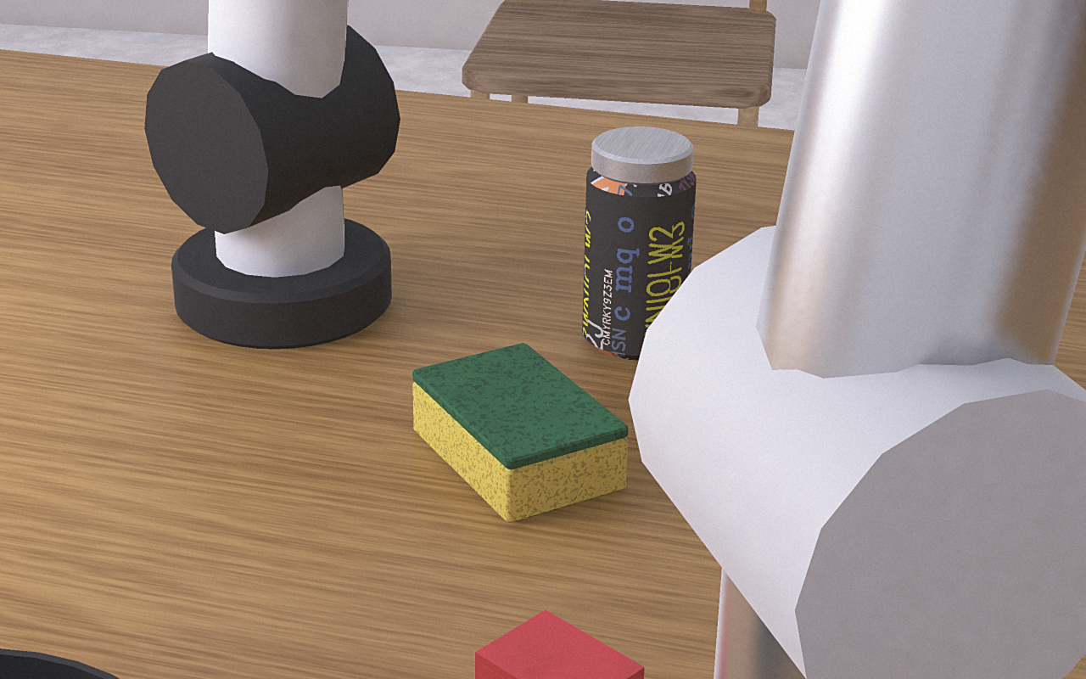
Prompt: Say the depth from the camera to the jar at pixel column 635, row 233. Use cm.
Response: about 93.0 centimeters

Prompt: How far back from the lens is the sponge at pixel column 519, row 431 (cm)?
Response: about 82.3 centimeters

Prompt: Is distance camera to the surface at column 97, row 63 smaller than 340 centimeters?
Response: yep

